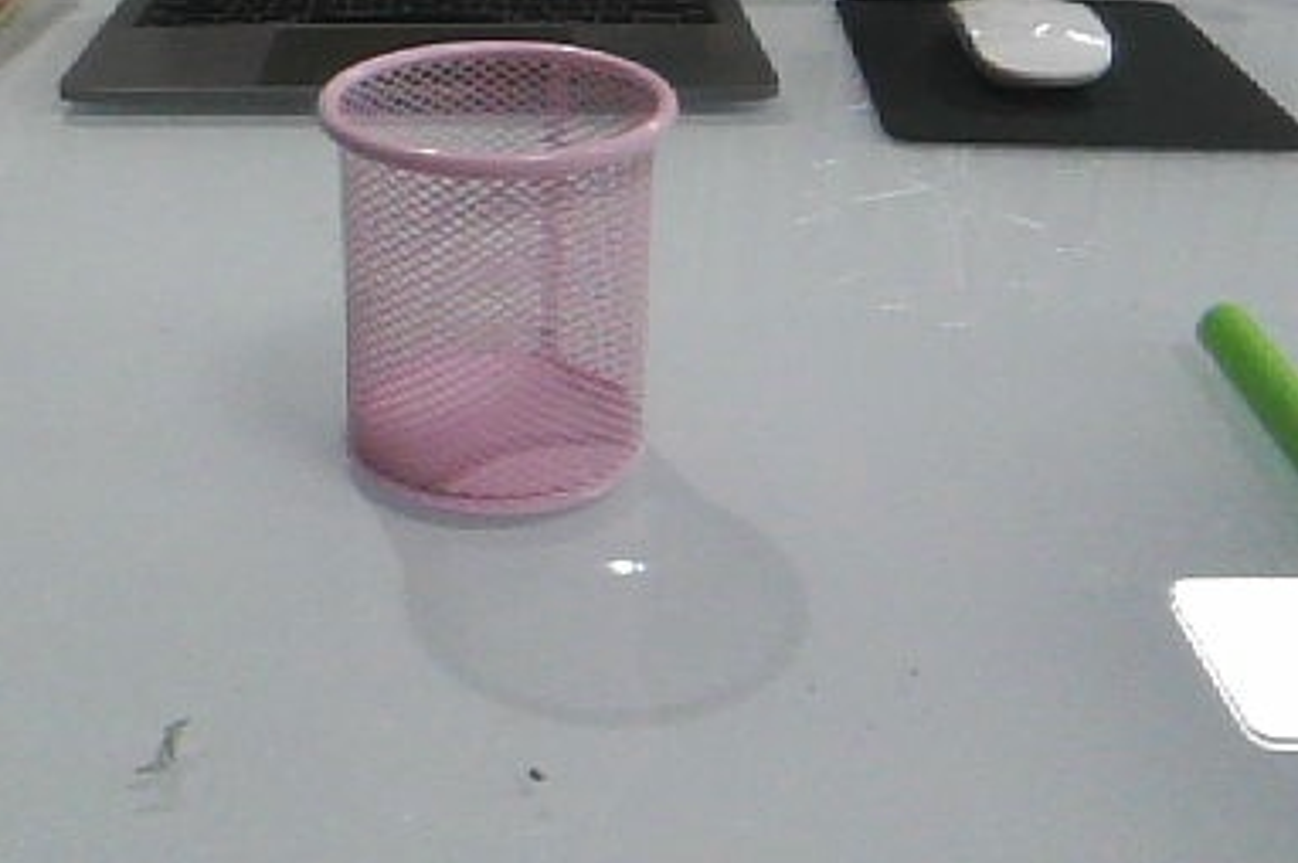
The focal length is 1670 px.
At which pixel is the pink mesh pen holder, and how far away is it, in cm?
(501, 198), 38.5 cm
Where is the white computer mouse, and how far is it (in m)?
(1031, 39), 0.707 m
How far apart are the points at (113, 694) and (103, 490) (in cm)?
8.4
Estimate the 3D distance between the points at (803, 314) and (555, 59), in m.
0.134
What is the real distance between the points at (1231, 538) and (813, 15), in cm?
46.0
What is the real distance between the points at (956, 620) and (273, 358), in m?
0.219
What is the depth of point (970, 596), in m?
0.395
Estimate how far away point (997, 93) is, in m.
0.694
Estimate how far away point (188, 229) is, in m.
0.600
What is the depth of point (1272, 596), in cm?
39.3
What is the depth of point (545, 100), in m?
0.457
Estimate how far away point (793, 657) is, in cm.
37.7
